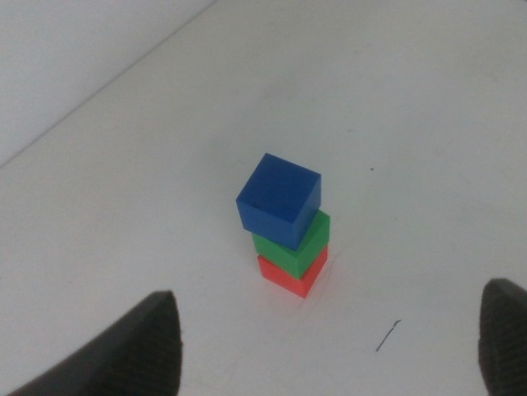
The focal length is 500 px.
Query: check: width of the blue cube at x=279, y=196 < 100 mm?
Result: Yes.
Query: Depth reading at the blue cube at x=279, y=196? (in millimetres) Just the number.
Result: 385
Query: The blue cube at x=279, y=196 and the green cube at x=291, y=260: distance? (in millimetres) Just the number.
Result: 68
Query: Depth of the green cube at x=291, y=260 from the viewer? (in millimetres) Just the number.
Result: 426
